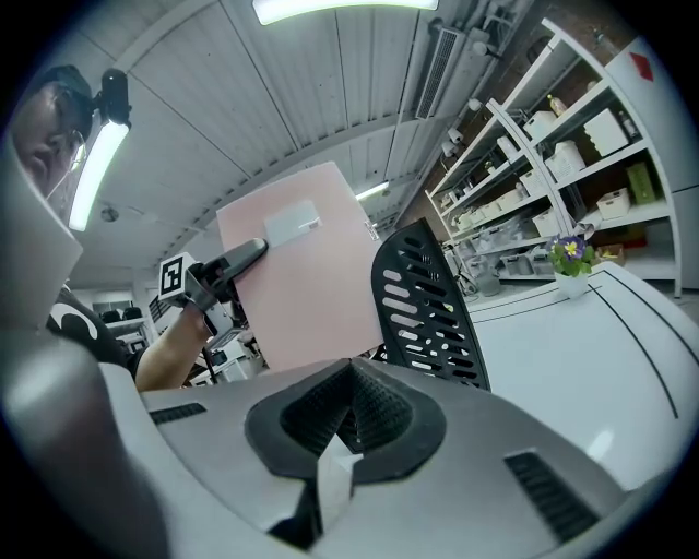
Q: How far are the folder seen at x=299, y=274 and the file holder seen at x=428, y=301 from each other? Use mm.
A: About 189 mm
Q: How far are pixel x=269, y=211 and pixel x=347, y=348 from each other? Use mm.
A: About 255 mm
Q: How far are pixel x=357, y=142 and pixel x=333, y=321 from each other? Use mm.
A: About 2905 mm
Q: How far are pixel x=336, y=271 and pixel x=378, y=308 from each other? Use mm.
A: About 83 mm
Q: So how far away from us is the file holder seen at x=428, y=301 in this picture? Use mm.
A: About 210 mm
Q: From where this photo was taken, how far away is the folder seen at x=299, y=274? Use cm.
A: About 24.1 cm
